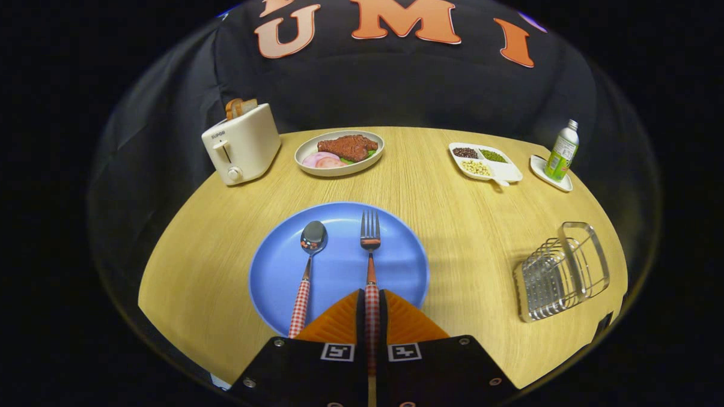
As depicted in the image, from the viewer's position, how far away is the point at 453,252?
21.2cm

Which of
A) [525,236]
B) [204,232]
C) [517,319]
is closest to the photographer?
[517,319]

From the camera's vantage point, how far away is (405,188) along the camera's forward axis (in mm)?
322

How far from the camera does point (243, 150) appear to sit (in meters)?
0.327

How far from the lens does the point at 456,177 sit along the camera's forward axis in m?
0.335

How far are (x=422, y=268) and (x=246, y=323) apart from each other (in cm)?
21.4

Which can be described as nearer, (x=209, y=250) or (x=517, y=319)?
(x=517, y=319)

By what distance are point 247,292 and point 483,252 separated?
299 millimetres

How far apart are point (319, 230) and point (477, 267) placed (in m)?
0.200

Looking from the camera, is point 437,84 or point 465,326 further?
point 437,84

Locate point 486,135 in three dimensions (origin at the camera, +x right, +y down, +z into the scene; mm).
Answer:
(385, -251, 495)

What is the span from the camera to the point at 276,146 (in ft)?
1.548

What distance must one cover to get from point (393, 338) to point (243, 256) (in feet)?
0.811

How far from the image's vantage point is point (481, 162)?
1.121 feet

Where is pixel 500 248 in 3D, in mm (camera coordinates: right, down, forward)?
(179, 65, 203)

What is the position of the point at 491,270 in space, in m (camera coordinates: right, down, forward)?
(0.150, 0.088, 0.181)

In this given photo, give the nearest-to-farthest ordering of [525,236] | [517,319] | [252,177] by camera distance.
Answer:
[517,319] < [525,236] < [252,177]

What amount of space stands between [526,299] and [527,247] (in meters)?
0.101

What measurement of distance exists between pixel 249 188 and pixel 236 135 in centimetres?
13.4

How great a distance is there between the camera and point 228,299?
0.584ft

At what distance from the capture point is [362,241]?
206 mm

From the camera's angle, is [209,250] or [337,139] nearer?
[209,250]

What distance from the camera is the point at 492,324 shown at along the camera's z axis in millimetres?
129
